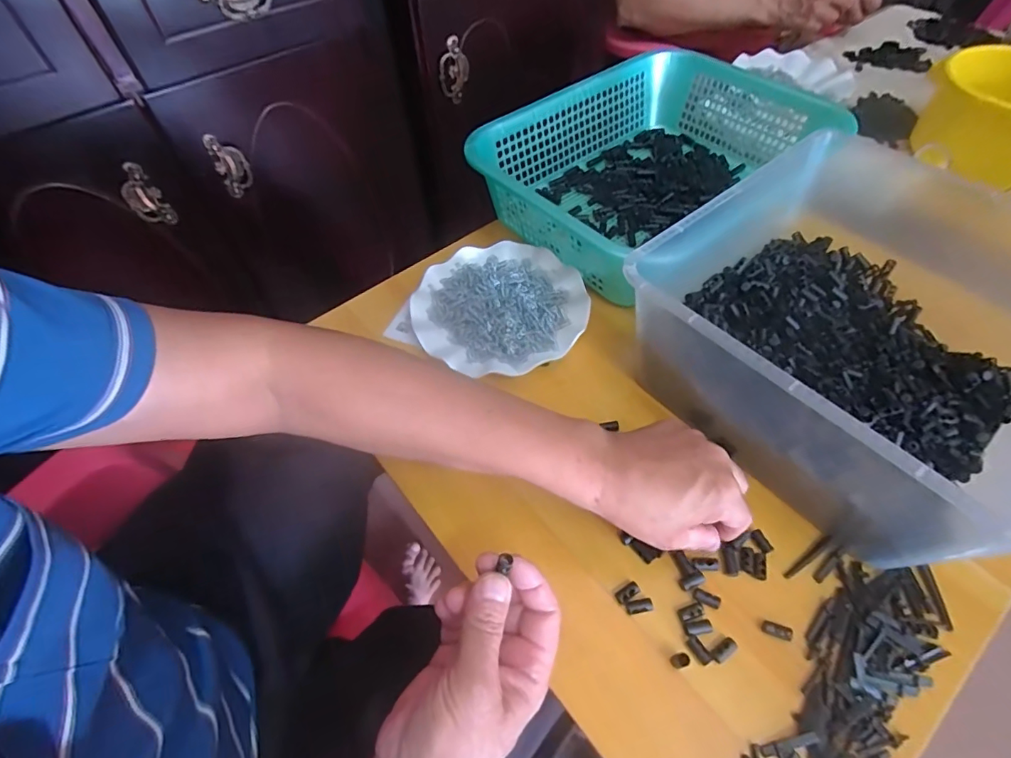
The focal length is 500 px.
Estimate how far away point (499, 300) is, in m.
0.521
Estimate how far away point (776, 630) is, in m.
0.350
